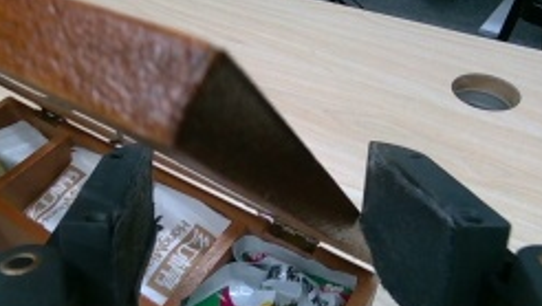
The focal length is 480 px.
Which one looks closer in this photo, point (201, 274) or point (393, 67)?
point (201, 274)

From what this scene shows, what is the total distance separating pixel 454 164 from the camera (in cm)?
33.7

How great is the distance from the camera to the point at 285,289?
0.214 metres

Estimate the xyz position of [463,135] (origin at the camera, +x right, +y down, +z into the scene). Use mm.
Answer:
(136, -13, 358)

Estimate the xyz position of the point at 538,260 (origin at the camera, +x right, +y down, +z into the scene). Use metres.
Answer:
(0.035, 0.014, 0.068)

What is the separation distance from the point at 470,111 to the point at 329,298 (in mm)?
228

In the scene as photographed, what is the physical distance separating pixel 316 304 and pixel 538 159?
0.707 ft

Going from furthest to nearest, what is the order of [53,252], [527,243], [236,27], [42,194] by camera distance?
[236,27] → [527,243] → [42,194] → [53,252]

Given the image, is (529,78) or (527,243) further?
(529,78)

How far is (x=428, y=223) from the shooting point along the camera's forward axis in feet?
0.249

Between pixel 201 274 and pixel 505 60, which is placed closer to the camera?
pixel 201 274

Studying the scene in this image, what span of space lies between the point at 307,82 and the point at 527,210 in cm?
18.3

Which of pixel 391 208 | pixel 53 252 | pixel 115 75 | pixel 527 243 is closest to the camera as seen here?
pixel 115 75

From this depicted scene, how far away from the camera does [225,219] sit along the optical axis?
233 mm

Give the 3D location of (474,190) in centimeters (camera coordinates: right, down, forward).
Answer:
(12.8, 2.4, 32.0)

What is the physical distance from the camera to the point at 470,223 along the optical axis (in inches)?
2.76

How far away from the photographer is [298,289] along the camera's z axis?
21.3 cm

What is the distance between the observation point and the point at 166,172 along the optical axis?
252 millimetres

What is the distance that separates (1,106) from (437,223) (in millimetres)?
301

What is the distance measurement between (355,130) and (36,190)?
222mm

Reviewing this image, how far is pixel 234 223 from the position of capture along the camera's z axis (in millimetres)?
230

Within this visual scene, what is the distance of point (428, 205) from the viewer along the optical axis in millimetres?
76
